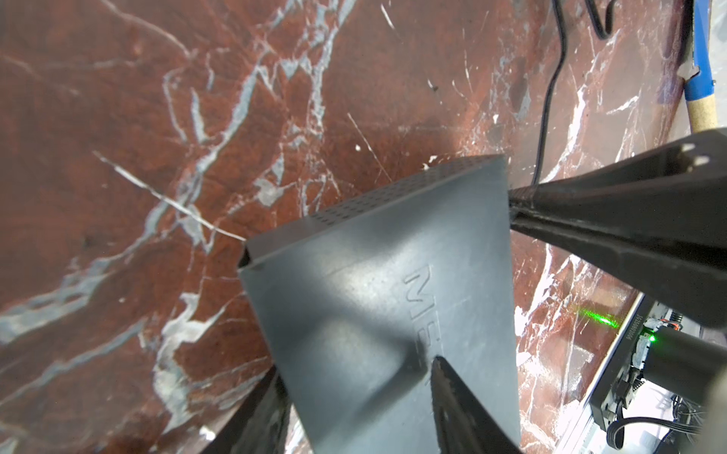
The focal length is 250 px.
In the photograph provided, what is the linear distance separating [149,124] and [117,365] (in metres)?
0.063

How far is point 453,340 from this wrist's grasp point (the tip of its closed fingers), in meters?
0.037

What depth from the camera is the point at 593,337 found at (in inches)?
9.99

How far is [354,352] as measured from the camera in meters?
0.077

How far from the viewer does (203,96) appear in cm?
7.2

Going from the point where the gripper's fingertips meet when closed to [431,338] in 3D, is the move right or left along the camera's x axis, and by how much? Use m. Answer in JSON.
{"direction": "right", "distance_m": 0.026}

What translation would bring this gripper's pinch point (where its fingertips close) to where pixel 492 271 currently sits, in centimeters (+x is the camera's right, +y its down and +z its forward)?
(5.2, -3.4, 0.7)

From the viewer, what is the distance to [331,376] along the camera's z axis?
0.075 m

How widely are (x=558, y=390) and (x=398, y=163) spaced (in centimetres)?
26.4

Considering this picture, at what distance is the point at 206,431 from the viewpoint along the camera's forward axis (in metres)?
0.087

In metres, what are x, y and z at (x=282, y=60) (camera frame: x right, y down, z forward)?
(-0.025, -0.048, 0.080)

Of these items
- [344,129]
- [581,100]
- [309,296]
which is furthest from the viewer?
[581,100]

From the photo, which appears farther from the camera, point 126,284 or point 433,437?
point 433,437

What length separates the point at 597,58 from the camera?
171 millimetres

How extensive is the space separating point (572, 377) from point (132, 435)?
0.325m

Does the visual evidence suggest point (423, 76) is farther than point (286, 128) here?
Yes

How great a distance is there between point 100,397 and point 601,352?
1.293ft

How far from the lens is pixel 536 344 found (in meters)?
0.195

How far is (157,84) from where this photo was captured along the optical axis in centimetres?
6.6

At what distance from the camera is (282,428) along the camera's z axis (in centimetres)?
8.4

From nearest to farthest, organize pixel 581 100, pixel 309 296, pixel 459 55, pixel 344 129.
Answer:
1. pixel 309 296
2. pixel 344 129
3. pixel 459 55
4. pixel 581 100

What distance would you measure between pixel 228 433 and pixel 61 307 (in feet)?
0.170

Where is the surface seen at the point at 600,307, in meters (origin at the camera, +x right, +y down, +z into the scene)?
(0.234, 0.074, 0.249)

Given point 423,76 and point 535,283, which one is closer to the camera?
point 423,76

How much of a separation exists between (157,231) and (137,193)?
0.034ft

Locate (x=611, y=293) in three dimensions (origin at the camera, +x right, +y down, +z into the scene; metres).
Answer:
(0.254, 0.064, 0.259)

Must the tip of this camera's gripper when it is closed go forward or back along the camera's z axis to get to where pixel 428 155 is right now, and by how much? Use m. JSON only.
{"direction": "forward", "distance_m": 0.020}
